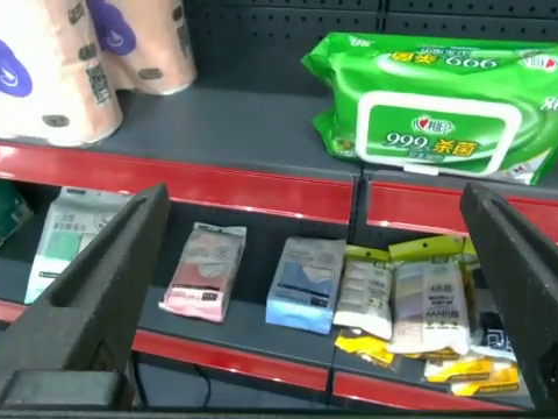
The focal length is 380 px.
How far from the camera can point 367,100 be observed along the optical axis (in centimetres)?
29.8

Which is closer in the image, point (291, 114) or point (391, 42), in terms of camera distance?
point (391, 42)

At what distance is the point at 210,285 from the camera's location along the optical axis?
0.724 metres

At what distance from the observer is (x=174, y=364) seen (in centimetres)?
102.5

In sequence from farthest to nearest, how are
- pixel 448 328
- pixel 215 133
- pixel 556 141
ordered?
pixel 448 328
pixel 215 133
pixel 556 141

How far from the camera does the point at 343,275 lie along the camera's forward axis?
2.460 feet

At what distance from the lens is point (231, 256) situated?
77.0 cm

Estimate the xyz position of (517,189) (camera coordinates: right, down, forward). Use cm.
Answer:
(20.3, -1.7, 32.4)

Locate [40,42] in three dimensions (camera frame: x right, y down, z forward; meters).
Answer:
(-0.208, -0.145, 0.336)

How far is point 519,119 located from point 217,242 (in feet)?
2.007

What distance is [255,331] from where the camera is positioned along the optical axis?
696mm

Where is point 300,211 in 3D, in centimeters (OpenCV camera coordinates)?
(2.0, 0.2, 36.7)

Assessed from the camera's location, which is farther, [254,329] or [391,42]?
[254,329]

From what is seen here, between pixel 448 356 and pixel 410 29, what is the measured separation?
0.494m

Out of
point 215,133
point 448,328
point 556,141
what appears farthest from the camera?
point 448,328

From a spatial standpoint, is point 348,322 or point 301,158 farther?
point 348,322

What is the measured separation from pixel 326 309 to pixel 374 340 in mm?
99

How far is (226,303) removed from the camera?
72.4cm

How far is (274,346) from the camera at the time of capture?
2.214ft

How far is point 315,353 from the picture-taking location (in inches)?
26.10

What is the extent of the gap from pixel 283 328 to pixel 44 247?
1.612 feet

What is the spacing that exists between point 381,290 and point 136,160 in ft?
1.664

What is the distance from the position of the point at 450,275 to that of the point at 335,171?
0.433 meters
